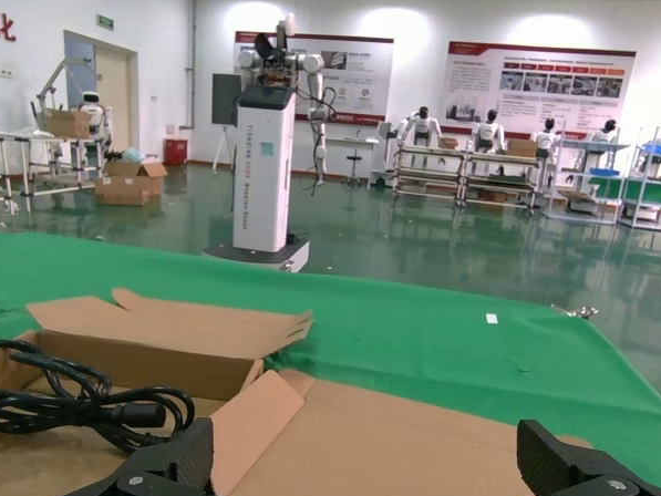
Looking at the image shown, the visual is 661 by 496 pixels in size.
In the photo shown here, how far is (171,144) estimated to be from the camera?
684.1 cm

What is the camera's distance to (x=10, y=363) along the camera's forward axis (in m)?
0.418

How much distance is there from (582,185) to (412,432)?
617.8 centimetres

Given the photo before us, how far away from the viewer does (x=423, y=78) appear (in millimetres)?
6296

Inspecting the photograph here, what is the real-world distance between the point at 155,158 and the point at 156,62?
4.663 ft

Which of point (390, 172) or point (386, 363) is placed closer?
point (386, 363)

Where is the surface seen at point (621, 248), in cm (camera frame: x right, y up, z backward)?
(302.6, -0.6, -445.1)

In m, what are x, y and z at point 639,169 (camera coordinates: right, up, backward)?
(3.824, 0.967, -5.298)

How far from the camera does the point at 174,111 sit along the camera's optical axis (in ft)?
22.505

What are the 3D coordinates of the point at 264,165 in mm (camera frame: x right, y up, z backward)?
(-381, 474, -2499)

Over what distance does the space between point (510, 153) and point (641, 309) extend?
3.344m

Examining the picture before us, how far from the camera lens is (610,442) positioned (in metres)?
0.431

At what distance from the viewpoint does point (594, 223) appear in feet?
17.940

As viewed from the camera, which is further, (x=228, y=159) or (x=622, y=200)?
(x=228, y=159)

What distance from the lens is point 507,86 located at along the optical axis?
610.6 centimetres

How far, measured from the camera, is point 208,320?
0.607 meters

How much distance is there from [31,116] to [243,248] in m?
3.903

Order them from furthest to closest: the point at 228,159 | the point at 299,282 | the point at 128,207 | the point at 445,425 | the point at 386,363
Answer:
the point at 228,159 → the point at 128,207 → the point at 299,282 → the point at 386,363 → the point at 445,425

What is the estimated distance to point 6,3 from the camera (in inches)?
175.47

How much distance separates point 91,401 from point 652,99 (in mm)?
7447

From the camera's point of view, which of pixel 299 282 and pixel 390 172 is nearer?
pixel 299 282

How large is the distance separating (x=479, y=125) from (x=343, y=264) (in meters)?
3.639

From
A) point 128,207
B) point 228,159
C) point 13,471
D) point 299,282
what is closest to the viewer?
point 13,471
